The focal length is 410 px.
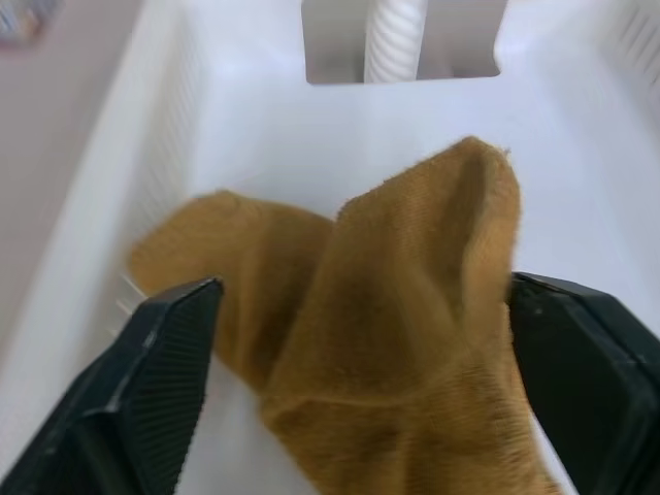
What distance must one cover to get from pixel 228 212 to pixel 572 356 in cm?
12.0

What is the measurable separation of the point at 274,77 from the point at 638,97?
0.203 metres

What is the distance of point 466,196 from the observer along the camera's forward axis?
91 millimetres

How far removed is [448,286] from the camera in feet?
0.280

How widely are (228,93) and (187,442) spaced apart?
21.3 cm

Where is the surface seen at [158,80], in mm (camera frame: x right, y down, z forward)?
(-76, -77, 185)

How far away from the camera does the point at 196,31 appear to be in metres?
0.219

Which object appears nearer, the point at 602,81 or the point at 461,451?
the point at 461,451

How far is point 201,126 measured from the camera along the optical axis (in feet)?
0.742

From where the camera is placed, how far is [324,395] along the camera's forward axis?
0.314ft

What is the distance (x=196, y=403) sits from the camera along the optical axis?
81mm

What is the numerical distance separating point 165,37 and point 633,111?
247mm

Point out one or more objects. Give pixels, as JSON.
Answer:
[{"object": "mustard-yellow sock", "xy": [413, 289]}]

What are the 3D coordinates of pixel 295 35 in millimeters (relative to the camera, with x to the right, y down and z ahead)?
(-17, -126, 238)

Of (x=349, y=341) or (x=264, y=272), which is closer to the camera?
(x=349, y=341)

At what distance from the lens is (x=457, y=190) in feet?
0.309

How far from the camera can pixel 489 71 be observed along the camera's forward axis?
0.866ft
